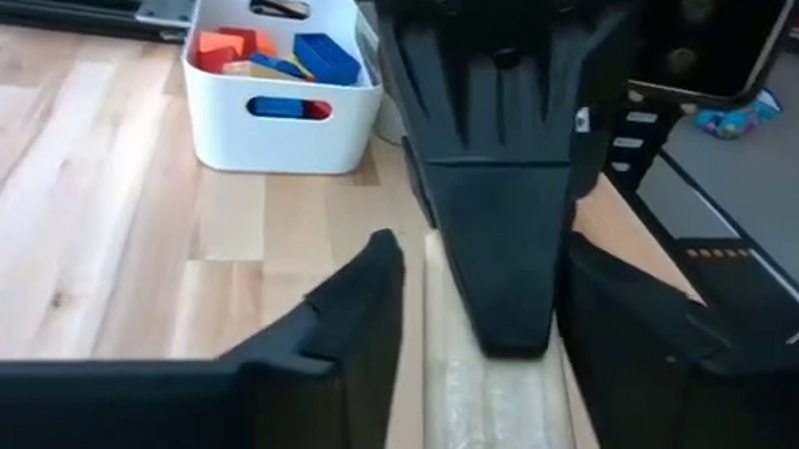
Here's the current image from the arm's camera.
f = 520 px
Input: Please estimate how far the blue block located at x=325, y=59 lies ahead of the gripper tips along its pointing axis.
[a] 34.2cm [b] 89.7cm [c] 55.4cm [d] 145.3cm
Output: a
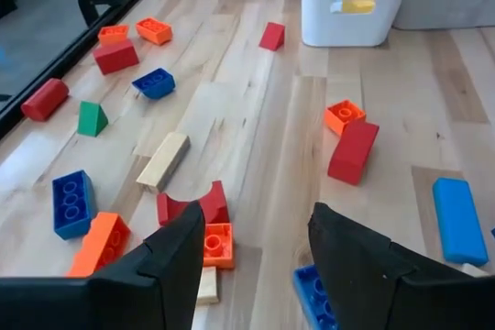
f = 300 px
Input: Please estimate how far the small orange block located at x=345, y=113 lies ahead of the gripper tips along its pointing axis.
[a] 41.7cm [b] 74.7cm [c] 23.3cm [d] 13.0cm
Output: c
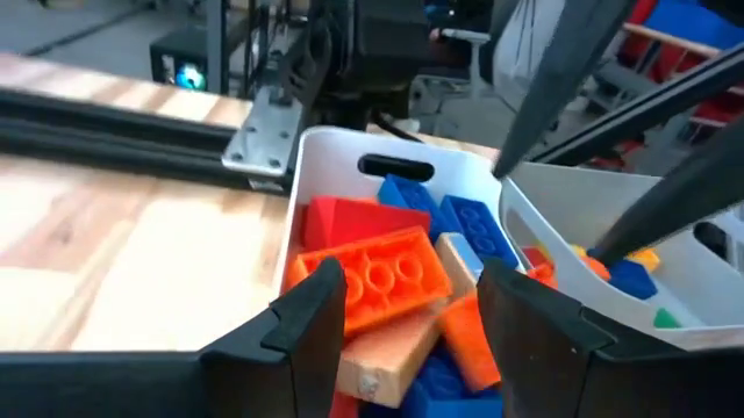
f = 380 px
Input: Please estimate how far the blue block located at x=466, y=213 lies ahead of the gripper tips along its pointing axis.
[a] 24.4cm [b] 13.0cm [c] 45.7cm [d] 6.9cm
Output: b
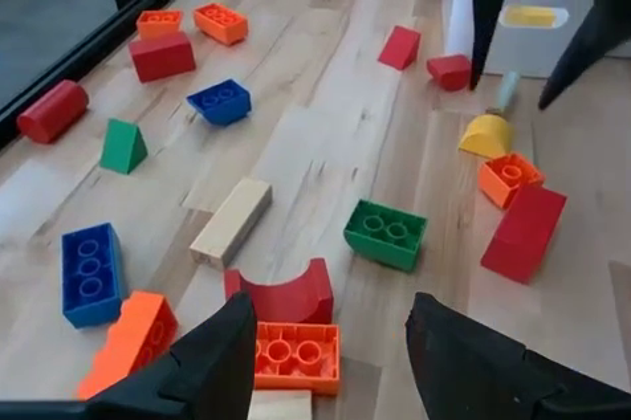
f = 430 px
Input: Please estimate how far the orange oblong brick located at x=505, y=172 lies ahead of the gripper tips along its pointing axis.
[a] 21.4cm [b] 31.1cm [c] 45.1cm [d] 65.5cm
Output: a
